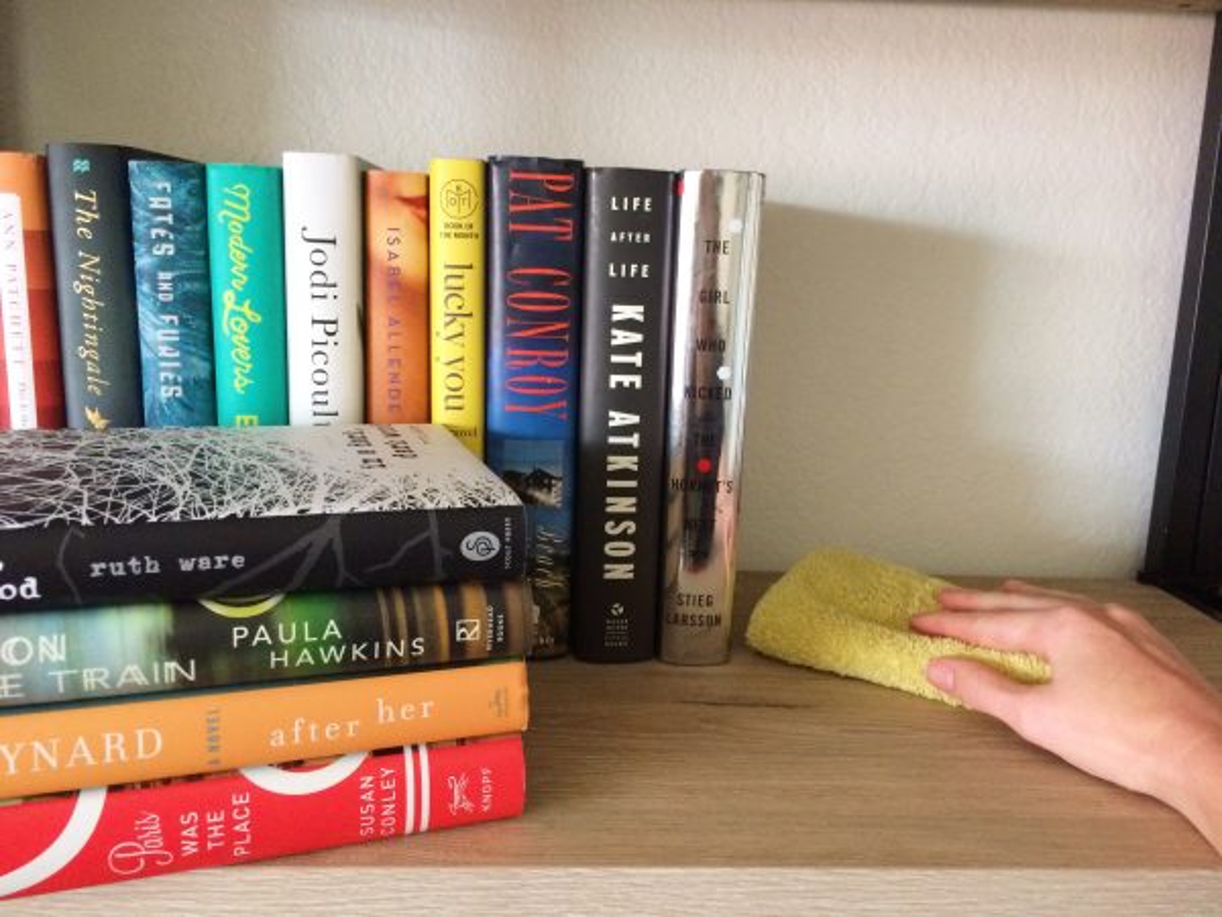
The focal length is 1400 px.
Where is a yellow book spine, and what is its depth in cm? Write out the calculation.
Pixel: (457, 298)
Edge pixels: (455, 159), (467, 447)
Span in pixels = √((467 − 455)² + (447 − 159)²) = 288 px
Real span ≈ 13.9 cm
Distance = focal length × real span ÷ span in pixels = 1400 × 13.9 ÷ 288 = 67.6 cm
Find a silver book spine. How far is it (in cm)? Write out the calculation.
Pixel: (707, 408)
Edge pixels: (691, 661), (719, 172)
Span in pixels = √((719 − 691)² + (661 − 172)²) = 490 px
Real span ≈ 23.9 cm
Distance = focal length × real span ÷ span in pixels = 1400 × 23.9 ÷ 490 = 68.3 cm
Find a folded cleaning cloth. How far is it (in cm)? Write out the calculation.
Pixel: (866, 624)
Edge pixels: (762, 598), (1049, 673)
Span in pixels = √((1049 − 762)² + (673 − 598)²) = 297 px
Real span ≈ 15.1 cm
Distance = focal length × real span ÷ span in pixels = 1400 × 15.1 ÷ 297 = 71.2 cm
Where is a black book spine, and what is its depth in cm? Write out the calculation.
Pixel: (622, 416)
Edge pixels: (614, 661), (634, 172)
Span in pixels = √((634 − 614)² + (661 − 172)²) = 489 px
Real span ≈ 24.0 cm
Distance = focal length × real span ÷ span in pixels = 1400 × 24.0 ÷ 489 = 68.7 cm
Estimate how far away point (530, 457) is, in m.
0.687
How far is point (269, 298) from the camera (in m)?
0.670
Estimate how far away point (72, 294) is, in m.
0.657
